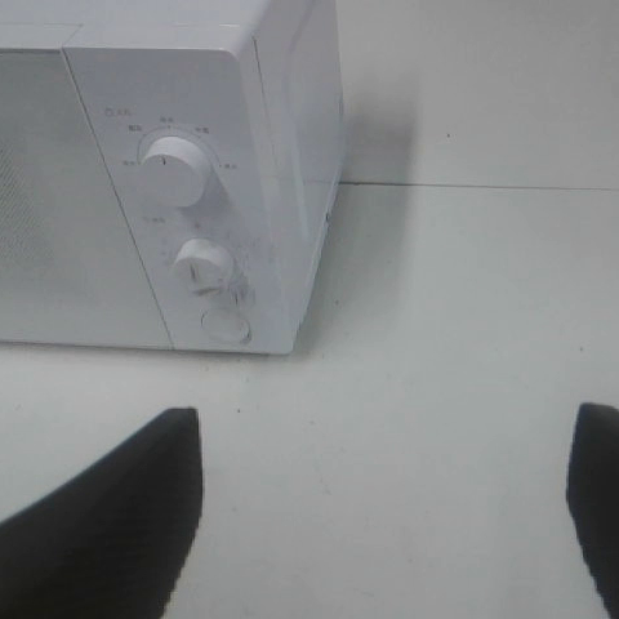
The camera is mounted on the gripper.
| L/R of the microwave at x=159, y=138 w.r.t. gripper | left |
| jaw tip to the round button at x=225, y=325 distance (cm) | 37.1 |
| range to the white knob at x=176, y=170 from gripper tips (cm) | 28.3 |
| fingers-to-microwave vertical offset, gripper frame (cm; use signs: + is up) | +1.9 |
